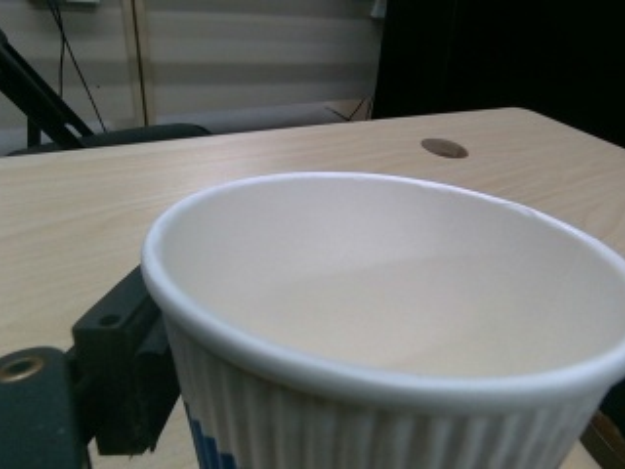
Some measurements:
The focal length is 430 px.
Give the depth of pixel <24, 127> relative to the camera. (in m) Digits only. 1.298
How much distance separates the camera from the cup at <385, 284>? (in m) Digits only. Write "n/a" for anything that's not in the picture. 0.094
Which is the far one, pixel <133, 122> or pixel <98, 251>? pixel <133, 122>
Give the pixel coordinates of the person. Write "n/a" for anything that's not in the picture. n/a
